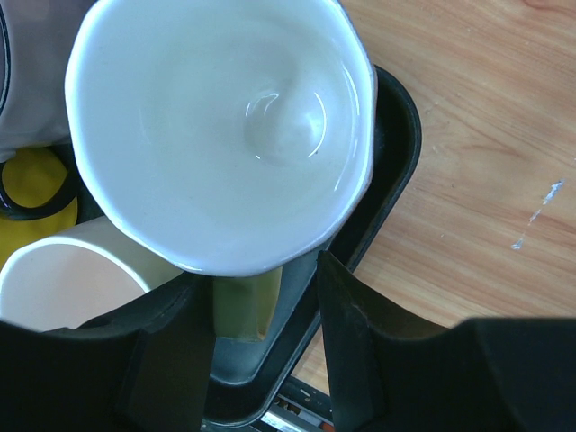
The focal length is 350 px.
Could you estimate how far pixel column 19, row 86 is from the camera?
a: 43.7 cm
b: 7.2 cm
c: 13.1 cm
d: 23.9 cm
c

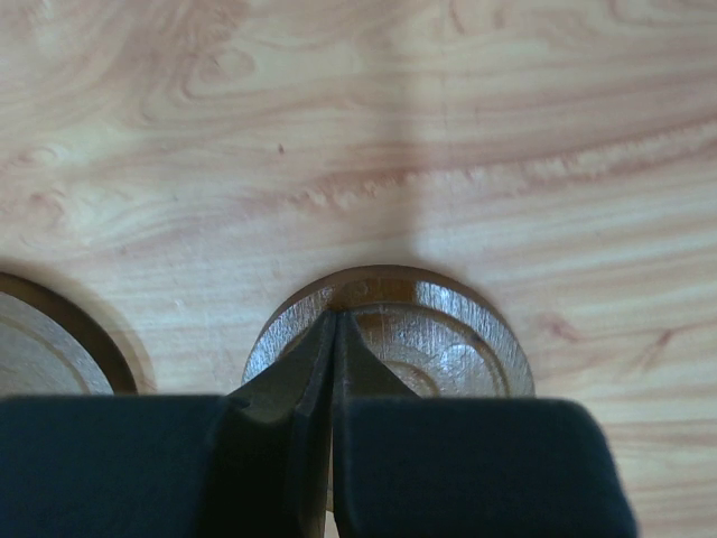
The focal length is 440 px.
Could you estimate how far pixel column 184, row 445 is from the camera?
a: 0.9 cm
b: 1.7 cm
c: 3.1 cm
c

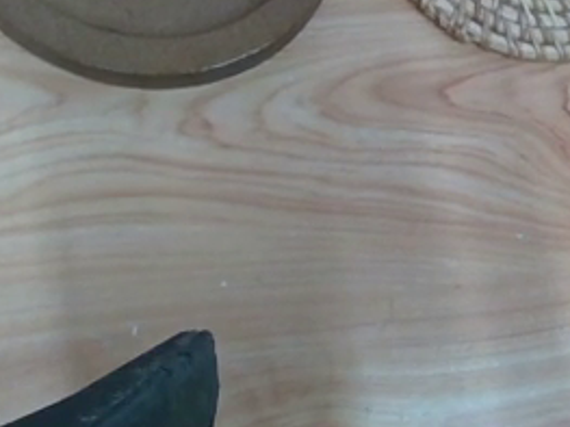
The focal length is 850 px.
Could you estimate how far pixel column 308, row 365 is from the camera?
a: 40.3 cm
b: 70.6 cm
c: 123.6 cm
d: 23.0 cm
d

